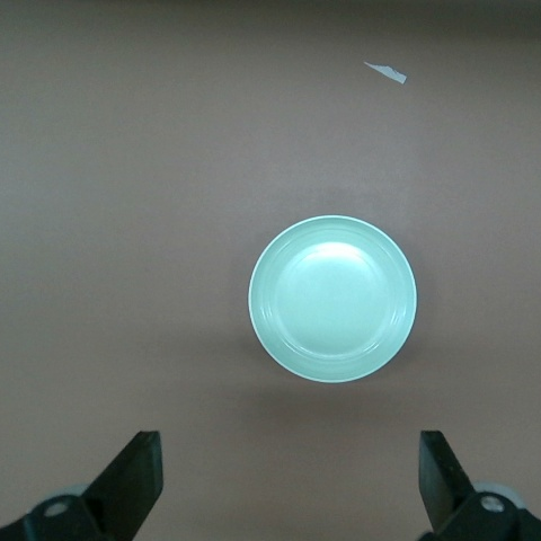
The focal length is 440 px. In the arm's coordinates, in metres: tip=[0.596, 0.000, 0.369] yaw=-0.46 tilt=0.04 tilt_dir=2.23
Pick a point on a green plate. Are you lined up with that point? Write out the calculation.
Green plate: pixel (331, 295)
Going straight down, the gripper lands at: (321, 304)
Offset right in the picture ≈ 0.013 m
Offset up in the picture ≈ 0.011 m
Picture right, in the arm's axes = (cos(yaw), sin(yaw)) = (cos(-0.46), sin(-0.46)) = (0.896, -0.444)
Picture up, in the arm's axes = (-sin(yaw), cos(yaw)) = (0.444, 0.896)
Move = offset right * picture right + offset up * picture up = 0.013 * (0.896, -0.444) + 0.011 * (0.444, 0.896) = (0.017, 0.004) m
Target = tip + move = (0.596, 0.000) + (0.017, 0.004) = (0.613, 0.004) m
Length of the move = sqrt(0.017^2 + 0.004^2) = 0.017 m
Lined up (within 0.02 m)? 0.017 < 0.02, so yes
